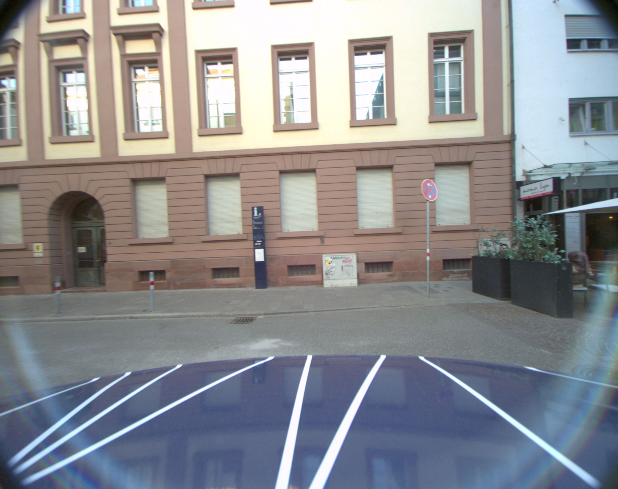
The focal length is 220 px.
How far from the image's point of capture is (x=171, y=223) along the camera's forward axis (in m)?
7.62

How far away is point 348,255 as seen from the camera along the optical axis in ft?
24.9

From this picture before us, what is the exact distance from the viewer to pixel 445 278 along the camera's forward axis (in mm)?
7396

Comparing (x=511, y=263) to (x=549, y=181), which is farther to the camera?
(x=549, y=181)

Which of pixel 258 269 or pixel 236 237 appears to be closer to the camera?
pixel 258 269

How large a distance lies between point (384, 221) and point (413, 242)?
1.20 meters

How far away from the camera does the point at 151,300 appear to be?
702 centimetres

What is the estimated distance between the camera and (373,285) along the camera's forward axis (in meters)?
7.51

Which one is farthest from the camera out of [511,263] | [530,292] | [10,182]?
[10,182]

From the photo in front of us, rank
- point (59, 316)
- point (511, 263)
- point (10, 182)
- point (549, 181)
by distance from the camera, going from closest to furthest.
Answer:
1. point (511, 263)
2. point (59, 316)
3. point (549, 181)
4. point (10, 182)

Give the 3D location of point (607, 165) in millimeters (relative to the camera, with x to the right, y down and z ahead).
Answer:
(9913, -2714, 7241)

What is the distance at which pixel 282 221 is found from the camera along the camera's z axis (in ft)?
25.6

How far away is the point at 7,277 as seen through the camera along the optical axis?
7.90 meters

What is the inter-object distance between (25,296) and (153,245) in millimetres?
5175

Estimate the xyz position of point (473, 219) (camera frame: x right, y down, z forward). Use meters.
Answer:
(5.63, -0.94, 7.48)

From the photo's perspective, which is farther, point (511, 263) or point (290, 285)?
point (290, 285)

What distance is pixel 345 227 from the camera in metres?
7.59

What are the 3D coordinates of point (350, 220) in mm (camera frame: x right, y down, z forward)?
(1377, -892, 7513)

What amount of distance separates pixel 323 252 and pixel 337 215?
4.54ft

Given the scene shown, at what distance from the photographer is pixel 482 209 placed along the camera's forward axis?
24.1 ft

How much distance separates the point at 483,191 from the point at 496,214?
2.85ft

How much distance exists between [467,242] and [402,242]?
86.1 inches

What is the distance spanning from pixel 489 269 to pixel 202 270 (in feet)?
28.0
